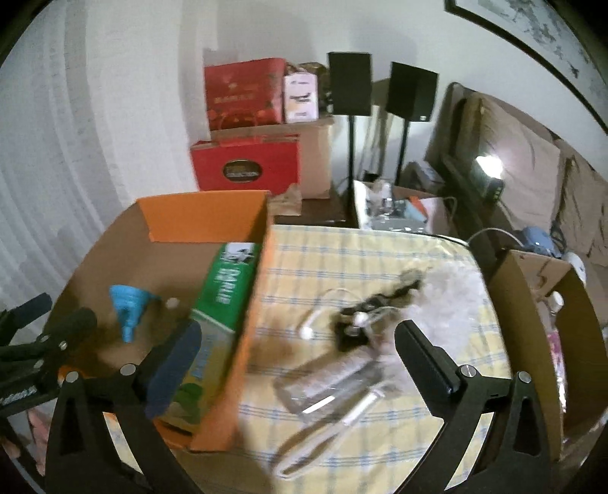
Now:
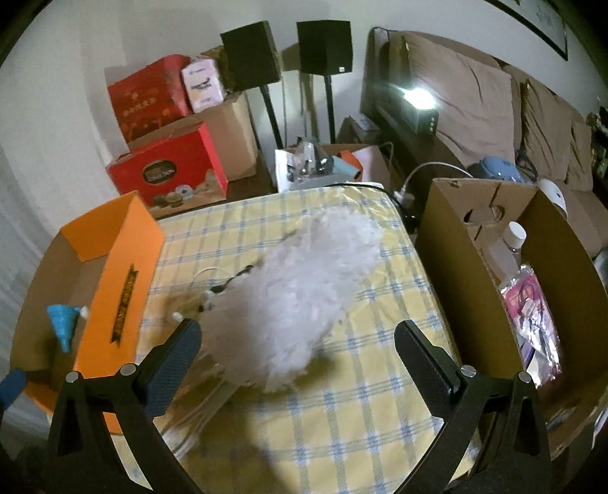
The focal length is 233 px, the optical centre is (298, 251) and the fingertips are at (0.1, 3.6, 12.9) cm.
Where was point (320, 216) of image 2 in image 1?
[450, 267]
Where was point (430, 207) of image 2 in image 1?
[502, 272]
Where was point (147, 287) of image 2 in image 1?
[263, 294]
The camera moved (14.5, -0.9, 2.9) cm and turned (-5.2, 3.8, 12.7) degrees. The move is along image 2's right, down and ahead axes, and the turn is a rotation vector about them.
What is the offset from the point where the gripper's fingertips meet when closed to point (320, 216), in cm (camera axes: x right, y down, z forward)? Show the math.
Match in image 1: (450, 267)
Lens distortion: too large to triangulate
Estimated depth ≈ 20.6 cm
Right of the camera = (x − centre x) × depth ÷ focal length = (320 − 298) × 20.6 ÷ 233 = 1.9 cm
Down from the camera = (y − centre y) × depth ÷ focal length = (216 − 251) × 20.6 ÷ 233 = -3.1 cm
Offset = (right, down, depth) − fingertips = (1.9, -3.1, 20.6) − (0.1, 3.6, 12.9) = (1.8, -6.7, 7.7) cm
Is that point where the fingertips would close? no
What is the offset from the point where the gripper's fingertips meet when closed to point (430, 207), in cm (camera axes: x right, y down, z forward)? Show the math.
Match in image 1: (502, 272)
Lens distortion: too large to triangulate
Estimated depth ≈ 26.1 cm
Right of the camera ≈ 16.9 cm
Down from the camera ≈ -5.6 cm
Offset = (right, down, depth) − fingertips = (16.9, -5.6, 26.1) − (0.1, 3.6, 12.9) = (16.8, -9.2, 13.2) cm
Is that point where the fingertips would close? no
